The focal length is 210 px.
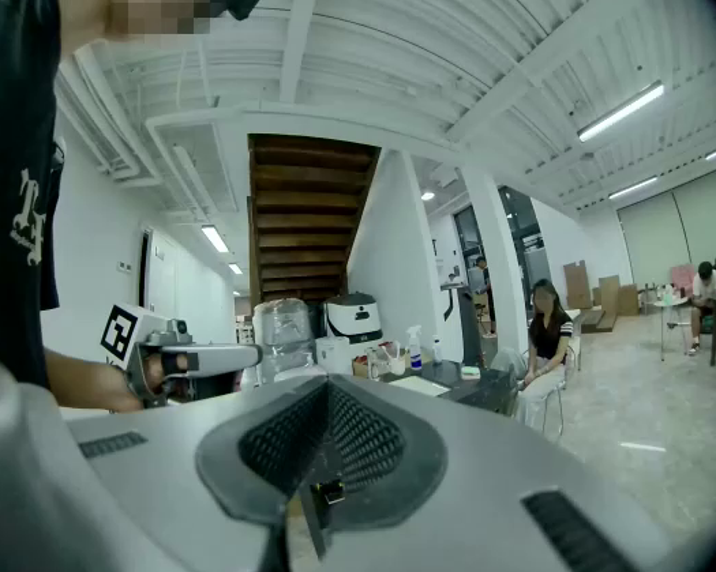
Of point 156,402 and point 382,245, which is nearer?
point 156,402

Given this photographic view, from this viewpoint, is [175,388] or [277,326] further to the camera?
[277,326]

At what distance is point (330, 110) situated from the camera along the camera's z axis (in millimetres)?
1259

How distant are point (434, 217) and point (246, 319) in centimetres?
866.3

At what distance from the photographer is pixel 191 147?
1.335 meters

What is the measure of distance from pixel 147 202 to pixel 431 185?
27.028 feet

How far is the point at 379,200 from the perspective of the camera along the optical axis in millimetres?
2245

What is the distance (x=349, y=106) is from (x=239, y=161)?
1.100m

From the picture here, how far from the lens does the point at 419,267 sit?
1.768m

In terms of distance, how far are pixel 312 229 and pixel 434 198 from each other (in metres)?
7.334

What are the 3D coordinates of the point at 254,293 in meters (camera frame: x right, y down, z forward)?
(-1.476, 0.117, 2.718)

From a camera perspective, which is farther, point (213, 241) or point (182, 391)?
point (213, 241)

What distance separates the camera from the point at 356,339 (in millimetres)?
2068

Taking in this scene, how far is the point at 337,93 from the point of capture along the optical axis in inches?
50.32

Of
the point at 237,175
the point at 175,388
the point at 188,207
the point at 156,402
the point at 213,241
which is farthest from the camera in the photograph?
the point at 213,241

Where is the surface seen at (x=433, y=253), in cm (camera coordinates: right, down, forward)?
(63.9, -26.7, 170.9)

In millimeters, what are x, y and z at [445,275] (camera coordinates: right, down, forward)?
(3788, -423, 8714)

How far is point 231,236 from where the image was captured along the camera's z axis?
11.141 ft

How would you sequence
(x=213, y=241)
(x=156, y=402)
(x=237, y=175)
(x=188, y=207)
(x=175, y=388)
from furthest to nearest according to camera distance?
(x=213, y=241)
(x=188, y=207)
(x=237, y=175)
(x=175, y=388)
(x=156, y=402)

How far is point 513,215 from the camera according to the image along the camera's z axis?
631.4 centimetres

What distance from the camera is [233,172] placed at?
64.25 inches

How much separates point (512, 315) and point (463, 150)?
5.730 ft

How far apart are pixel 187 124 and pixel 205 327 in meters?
3.588
